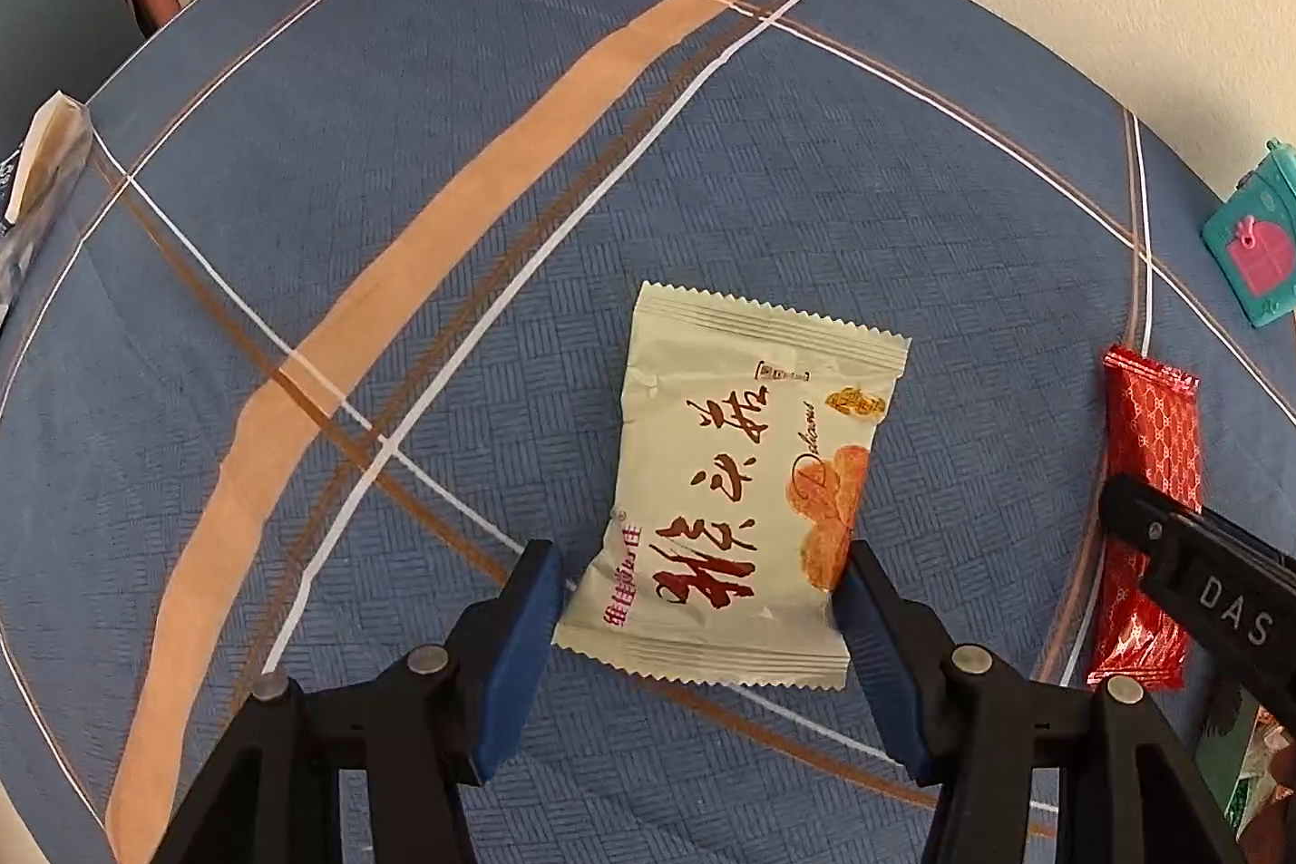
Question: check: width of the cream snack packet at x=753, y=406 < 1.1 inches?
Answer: nope

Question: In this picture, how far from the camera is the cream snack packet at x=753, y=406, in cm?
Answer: 11.4 centimeters

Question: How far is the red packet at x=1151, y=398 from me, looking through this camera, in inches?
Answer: 5.7 inches

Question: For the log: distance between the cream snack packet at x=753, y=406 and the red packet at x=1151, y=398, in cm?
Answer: 14.8 centimeters

